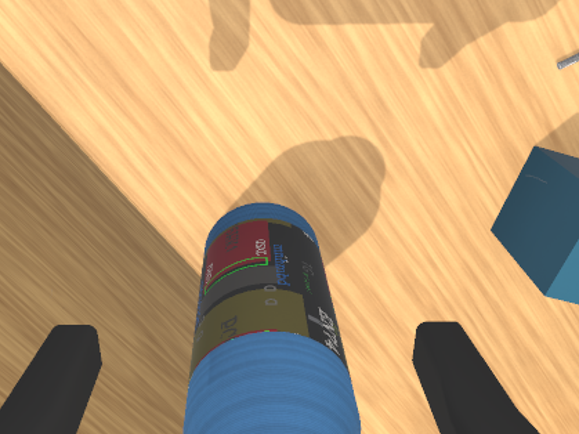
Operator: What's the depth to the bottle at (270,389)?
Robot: 148 mm
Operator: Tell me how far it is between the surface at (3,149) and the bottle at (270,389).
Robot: 656 mm
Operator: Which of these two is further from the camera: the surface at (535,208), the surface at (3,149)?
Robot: The surface at (3,149)
